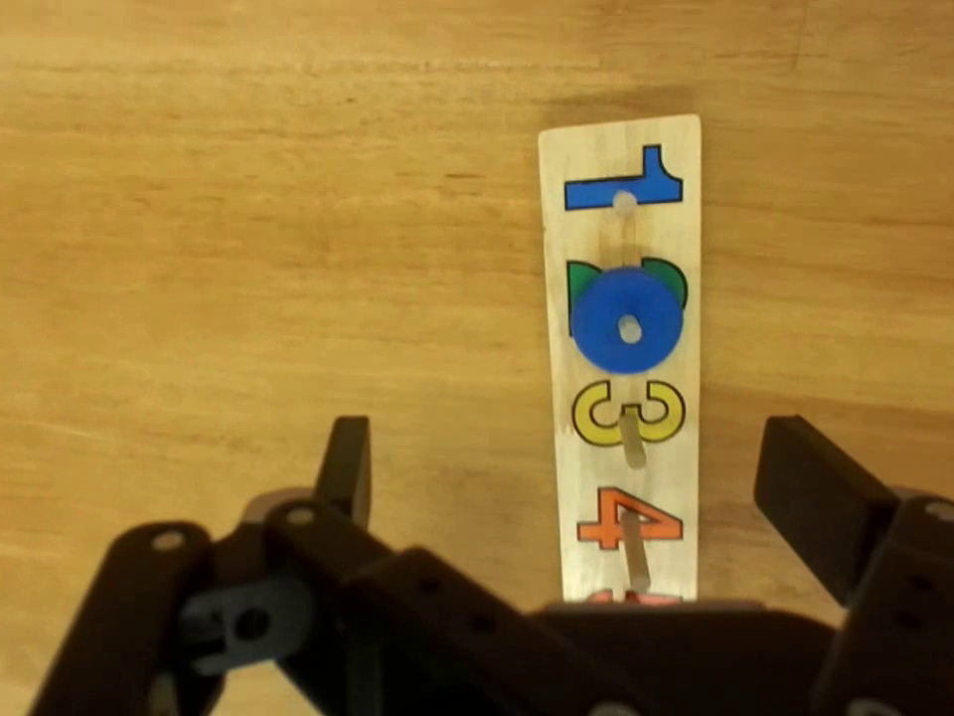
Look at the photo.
Tell me if the blue disc is wider than 7 cm. Yes or no?

No

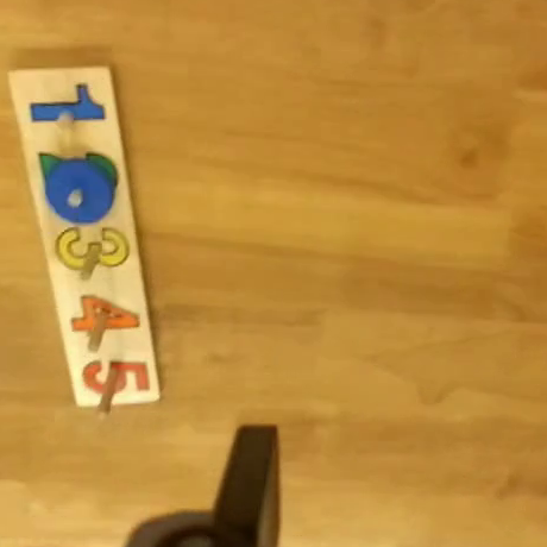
Tell me if the wooden strip at (60, 98) is wider than 4.2 cm. Yes or no?

Yes

